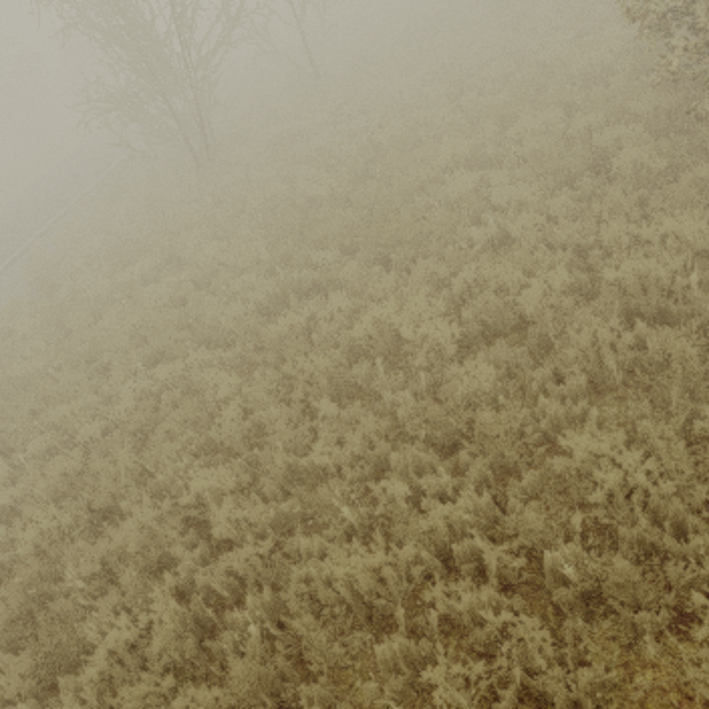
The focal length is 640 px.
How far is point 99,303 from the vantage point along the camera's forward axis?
12.1m

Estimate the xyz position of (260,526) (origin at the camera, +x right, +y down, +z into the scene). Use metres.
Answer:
(-0.88, 1.53, 5.81)

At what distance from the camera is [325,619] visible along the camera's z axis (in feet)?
15.8

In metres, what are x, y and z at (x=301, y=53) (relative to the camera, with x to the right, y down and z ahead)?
(-2.29, -12.36, 25.74)

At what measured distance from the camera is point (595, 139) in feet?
29.6

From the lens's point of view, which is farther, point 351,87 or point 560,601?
point 351,87

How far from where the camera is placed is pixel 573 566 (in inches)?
176

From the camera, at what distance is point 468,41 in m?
16.7

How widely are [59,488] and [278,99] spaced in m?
15.4

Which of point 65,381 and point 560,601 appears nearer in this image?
point 560,601

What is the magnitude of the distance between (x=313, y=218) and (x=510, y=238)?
144 inches

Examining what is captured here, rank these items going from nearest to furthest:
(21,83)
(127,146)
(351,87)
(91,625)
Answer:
(91,625)
(127,146)
(351,87)
(21,83)

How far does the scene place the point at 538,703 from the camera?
14.1 ft

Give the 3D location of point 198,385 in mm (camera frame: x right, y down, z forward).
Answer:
(-2124, 399, 8428)

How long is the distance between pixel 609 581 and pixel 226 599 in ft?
9.90

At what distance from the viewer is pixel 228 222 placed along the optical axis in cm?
1241

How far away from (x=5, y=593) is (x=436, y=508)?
4235 mm

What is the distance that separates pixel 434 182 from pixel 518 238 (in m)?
3.14

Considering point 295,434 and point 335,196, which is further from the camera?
point 335,196

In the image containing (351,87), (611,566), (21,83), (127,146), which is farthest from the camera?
(21,83)

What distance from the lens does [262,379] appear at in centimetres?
765

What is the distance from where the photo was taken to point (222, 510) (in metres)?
5.78
